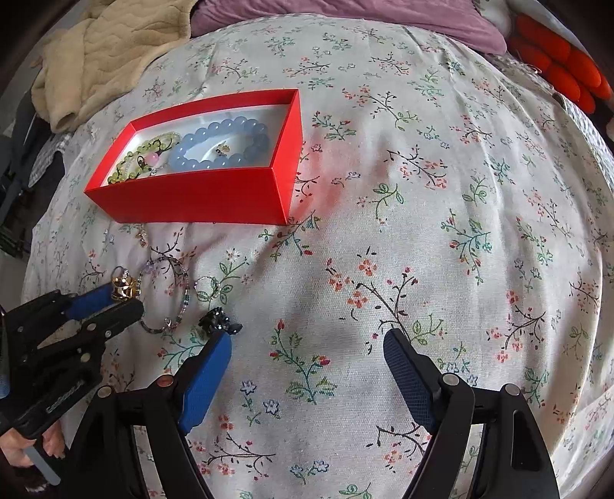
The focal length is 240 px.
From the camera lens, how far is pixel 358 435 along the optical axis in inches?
4.30

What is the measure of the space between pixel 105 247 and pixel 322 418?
0.792ft

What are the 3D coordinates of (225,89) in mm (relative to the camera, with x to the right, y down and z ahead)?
(-108, -236, 229)

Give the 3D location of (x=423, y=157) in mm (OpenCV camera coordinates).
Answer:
(99, -96, 170)

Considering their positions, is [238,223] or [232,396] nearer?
[232,396]

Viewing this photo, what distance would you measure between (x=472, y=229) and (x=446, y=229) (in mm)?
26

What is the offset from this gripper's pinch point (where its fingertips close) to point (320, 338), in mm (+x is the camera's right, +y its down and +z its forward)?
(6, 3, 5)

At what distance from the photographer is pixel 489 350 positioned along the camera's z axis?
0.117 metres

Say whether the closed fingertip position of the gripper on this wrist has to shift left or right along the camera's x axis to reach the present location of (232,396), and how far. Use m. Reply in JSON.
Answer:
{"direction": "left", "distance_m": 0.048}

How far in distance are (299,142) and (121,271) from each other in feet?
0.628

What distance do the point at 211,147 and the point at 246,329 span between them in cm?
13.6

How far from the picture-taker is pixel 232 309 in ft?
0.483

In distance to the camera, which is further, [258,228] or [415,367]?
[258,228]

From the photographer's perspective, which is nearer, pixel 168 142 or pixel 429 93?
pixel 168 142

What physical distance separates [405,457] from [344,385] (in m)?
0.064

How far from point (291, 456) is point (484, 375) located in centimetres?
13.3

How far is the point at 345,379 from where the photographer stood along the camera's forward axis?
0.407 ft

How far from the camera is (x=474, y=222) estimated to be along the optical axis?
14.7 centimetres

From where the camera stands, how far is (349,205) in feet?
0.514

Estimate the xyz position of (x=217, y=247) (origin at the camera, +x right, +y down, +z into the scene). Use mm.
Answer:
(-64, -16, 159)

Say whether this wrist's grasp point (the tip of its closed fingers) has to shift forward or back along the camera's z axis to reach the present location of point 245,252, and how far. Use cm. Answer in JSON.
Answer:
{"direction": "forward", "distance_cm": 2.8}

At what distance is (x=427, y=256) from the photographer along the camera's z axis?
142 mm

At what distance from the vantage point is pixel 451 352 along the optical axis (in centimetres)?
12.1

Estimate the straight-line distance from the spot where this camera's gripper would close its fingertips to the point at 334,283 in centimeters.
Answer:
3.5

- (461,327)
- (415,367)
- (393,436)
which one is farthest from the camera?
(461,327)

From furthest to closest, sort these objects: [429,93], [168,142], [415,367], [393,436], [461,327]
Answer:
[429,93], [168,142], [461,327], [393,436], [415,367]

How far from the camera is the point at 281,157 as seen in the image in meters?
0.126
